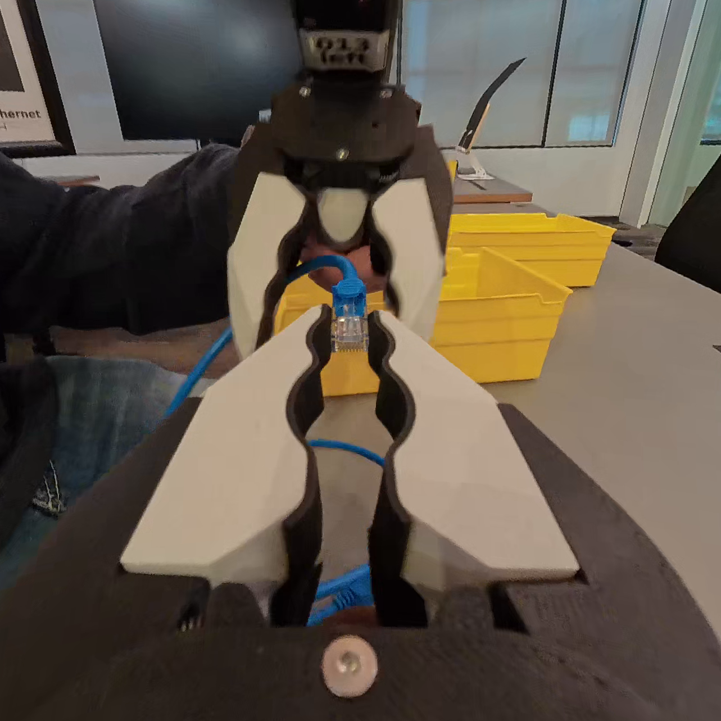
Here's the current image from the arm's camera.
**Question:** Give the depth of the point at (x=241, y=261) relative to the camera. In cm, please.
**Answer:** 20 centimetres

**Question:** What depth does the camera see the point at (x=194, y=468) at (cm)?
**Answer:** 8 centimetres

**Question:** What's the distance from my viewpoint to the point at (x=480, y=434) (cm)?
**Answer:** 9 centimetres

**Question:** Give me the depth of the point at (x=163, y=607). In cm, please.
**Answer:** 6 centimetres

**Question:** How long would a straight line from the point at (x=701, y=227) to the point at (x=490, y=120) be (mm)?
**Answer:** 4089 millimetres

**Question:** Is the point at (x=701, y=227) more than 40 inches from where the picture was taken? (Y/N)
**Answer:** Y

